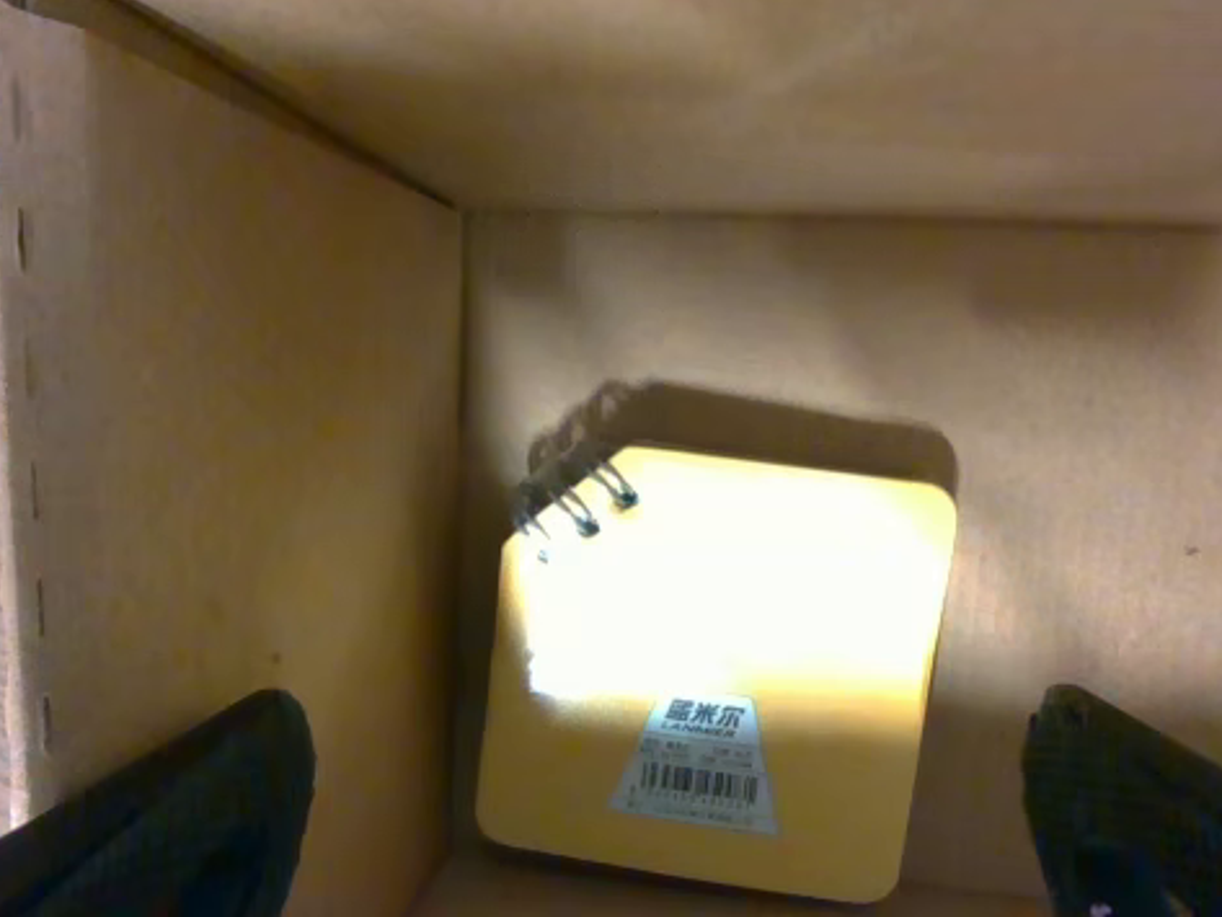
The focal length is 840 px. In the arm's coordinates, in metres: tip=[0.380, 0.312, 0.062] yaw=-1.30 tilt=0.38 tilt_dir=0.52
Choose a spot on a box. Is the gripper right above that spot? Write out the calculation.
Box: pixel (1029, 244)
Going straight down, the gripper lands at: (687, 625)
Error right in the image: about 0.061 m
Error up in the image: about 0.069 m
Image right, in the arm's axes = (cos(yaw), sin(yaw)) = (cos(-1.30), sin(-1.30)) = (0.267, -0.964)
Image up, in the arm's axes = (-sin(yaw), cos(yaw)) = (0.964, 0.267)
Move = error right * image right + error up * image up = 0.061 * (0.267, -0.964) + 0.069 * (0.964, 0.267) = (0.083, -0.040) m
Goal = tip + move = (0.380, 0.312) + (0.083, -0.040) = (0.463, 0.272) m
Distance to move = sqrt(0.083^2 + (-0.040)^2) = 0.092 m
Lined up (within 0.02 m)? 0.092 >= 0.02, so no
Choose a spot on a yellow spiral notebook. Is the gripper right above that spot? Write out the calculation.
Yellow spiral notebook: pixel (724, 582)
Going straight down, the gripper lands at: (687, 625)
Error right in the image: about 0.007 m
Error up in the image: about 0.009 m
Image right, in the arm's axes = (cos(yaw), sin(yaw)) = (cos(-1.30), sin(-1.30)) = (0.267, -0.964)
Image up, in the arm's axes = (-sin(yaw), cos(yaw)) = (0.964, 0.267)
Move = error right * image right + error up * image up = 0.007 * (0.267, -0.964) + 0.009 * (0.964, 0.267) = (0.011, -0.004) m
Goal = tip + move = (0.380, 0.312) + (0.011, -0.004) = (0.391, 0.308) m
Distance to move = sqrt(0.011^2 + (-0.004)^2) = 0.012 m
Lined up (within 0.02 m)? 0.012 < 0.02, so yes
